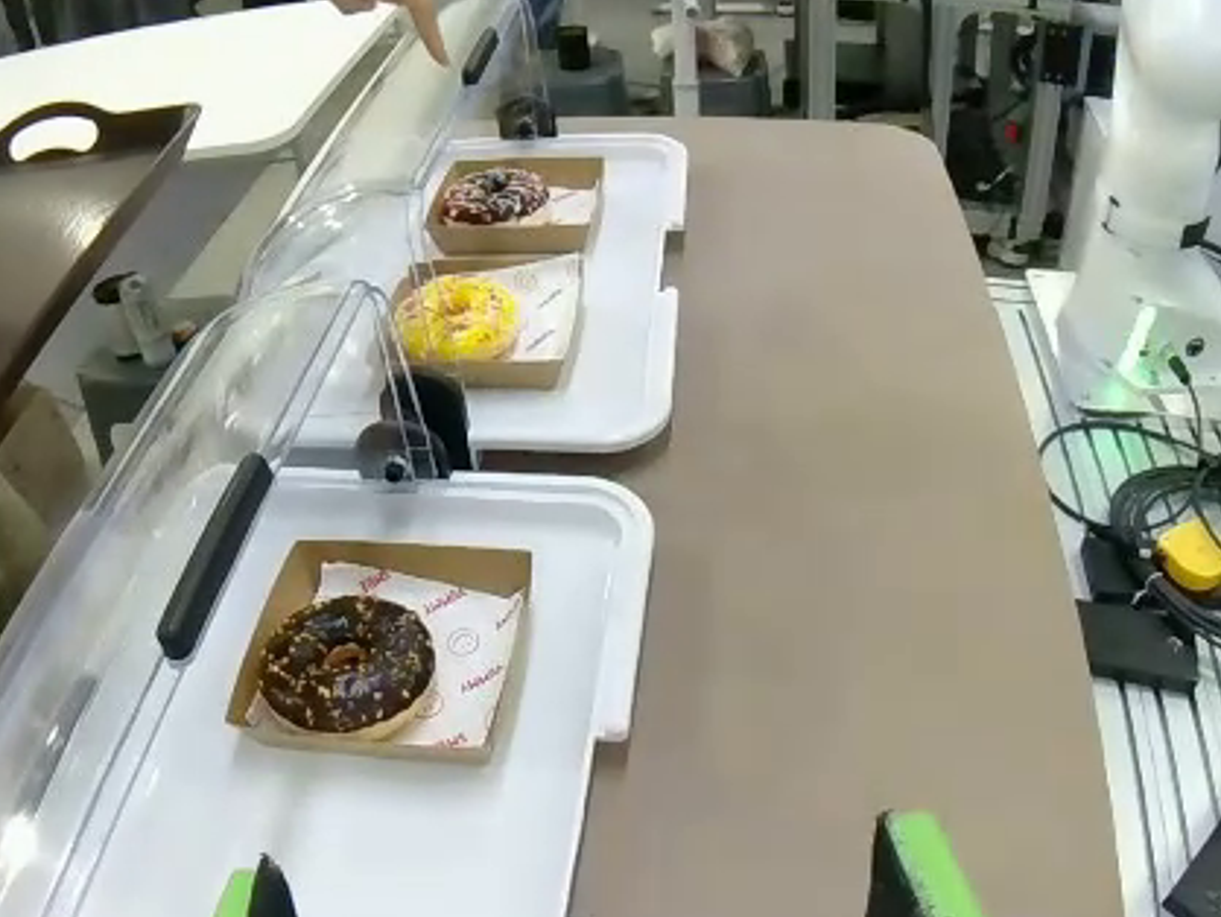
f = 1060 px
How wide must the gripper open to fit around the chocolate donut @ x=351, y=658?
0.090 m
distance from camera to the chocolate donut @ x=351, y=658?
0.548 m
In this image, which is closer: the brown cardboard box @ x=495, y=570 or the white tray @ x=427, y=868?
the white tray
